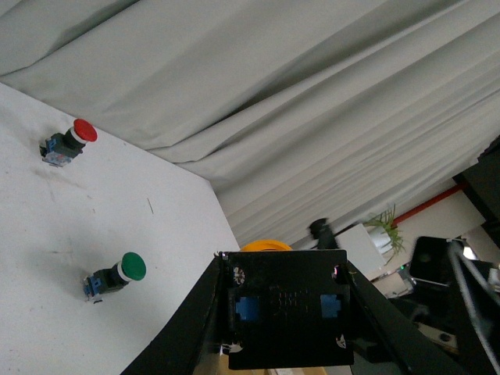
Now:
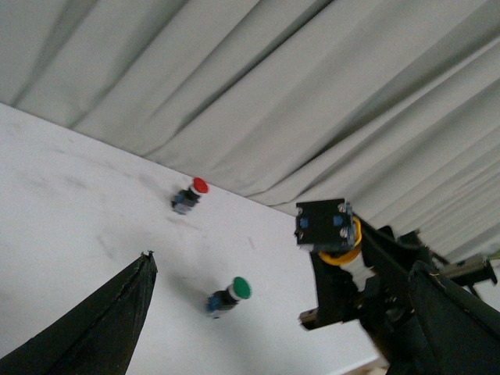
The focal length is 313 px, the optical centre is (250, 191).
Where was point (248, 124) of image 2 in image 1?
[156, 59]
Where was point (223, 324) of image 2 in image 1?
[106, 308]
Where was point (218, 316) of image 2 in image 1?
[101, 300]
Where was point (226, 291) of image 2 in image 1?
[113, 270]
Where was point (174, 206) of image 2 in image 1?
[45, 154]
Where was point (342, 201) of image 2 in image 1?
moved
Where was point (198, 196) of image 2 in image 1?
[82, 144]
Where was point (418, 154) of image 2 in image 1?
[332, 125]
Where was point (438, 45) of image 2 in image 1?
[375, 12]
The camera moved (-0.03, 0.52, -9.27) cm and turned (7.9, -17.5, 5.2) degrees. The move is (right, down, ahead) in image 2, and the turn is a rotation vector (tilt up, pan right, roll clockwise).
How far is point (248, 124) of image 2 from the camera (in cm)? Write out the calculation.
Match in image 1: (156, 59)
Lens distortion: small
Corrected for the turn = (156, 59) rotated by (-7.9, 17.5, -5.2) degrees = (248, 116)
Parallax in y = 116 - 124 = -8 px, too small to triangulate
Estimated depth: about 63.3 cm
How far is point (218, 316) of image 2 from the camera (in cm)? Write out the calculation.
Match in image 1: (101, 300)
Lens distortion: small
Corrected for the turn = (101, 300) rotated by (-7.9, 17.5, -5.2) degrees = (213, 348)
Parallax in y = 348 - 316 = 32 px
Pixels from centre = 348 - 191 = 157 px
Depth = (focal length * move down - pixels from centre * move ahead) / parallax = (313 * 0.52 - 157 * (-9.27)) / 32 = (162.76 - (-1455.39)) / 32 = 1618.15 / 32 = 50.6 cm
